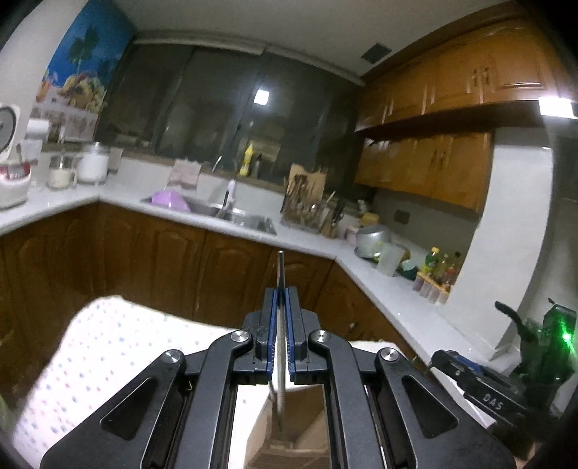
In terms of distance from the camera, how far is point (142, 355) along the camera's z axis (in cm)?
30.6

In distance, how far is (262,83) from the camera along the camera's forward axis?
1.548 metres

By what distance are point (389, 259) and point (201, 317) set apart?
1138 mm

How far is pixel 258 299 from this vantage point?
4.087 ft

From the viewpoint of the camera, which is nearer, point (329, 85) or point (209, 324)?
point (209, 324)

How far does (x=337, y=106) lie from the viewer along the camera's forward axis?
1.664 m

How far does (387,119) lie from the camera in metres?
1.185

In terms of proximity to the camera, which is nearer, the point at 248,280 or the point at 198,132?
the point at 248,280

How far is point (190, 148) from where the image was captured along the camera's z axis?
161.1 cm

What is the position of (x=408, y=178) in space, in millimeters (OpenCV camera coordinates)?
(746, -335, 1095)

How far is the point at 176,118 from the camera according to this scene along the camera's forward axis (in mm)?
1533

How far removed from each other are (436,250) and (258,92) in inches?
68.69

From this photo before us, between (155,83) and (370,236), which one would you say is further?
(155,83)

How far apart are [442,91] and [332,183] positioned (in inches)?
47.32

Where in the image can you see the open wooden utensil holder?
[289, 438]

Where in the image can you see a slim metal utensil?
(280, 274)

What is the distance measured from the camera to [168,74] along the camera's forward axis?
1397 millimetres

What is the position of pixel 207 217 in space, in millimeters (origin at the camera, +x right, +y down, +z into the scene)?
(-380, -104, 1164)

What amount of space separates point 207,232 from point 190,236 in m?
0.098
